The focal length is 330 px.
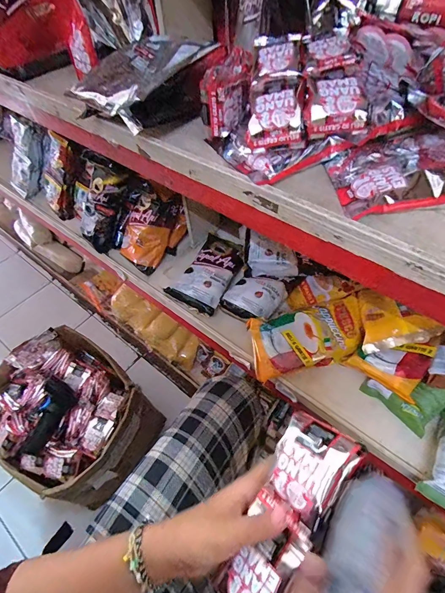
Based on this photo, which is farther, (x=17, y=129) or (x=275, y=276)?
(x=17, y=129)

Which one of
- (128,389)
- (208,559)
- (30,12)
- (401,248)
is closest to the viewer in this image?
(208,559)

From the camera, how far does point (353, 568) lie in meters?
0.207

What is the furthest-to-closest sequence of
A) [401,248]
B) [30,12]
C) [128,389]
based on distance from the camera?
[128,389] > [30,12] > [401,248]

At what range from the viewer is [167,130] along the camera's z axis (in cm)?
44.3

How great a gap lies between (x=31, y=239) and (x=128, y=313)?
2.322ft

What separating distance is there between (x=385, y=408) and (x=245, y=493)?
42.5 centimetres

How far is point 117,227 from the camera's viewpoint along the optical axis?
86.1 centimetres

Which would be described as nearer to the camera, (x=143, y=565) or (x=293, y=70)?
(x=143, y=565)

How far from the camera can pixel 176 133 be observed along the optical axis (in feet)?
1.402

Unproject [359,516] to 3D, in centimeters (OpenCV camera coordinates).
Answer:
(9.2, 14.8, 22.3)

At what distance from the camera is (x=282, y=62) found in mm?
370

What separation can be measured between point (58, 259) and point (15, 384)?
0.765m

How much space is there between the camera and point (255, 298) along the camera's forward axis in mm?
691

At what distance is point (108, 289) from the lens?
1259mm

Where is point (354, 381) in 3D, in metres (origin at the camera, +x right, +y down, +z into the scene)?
(0.255, 0.164, 0.640)

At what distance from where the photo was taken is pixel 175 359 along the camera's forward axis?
1.160m

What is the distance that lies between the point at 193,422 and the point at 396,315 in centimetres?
38.5

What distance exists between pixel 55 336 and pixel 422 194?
3.079ft

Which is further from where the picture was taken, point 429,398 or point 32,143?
point 32,143

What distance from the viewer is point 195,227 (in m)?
0.849

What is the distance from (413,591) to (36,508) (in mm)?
1213

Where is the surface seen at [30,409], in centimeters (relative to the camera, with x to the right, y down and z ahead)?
(-45.7, 27.0, 78.9)
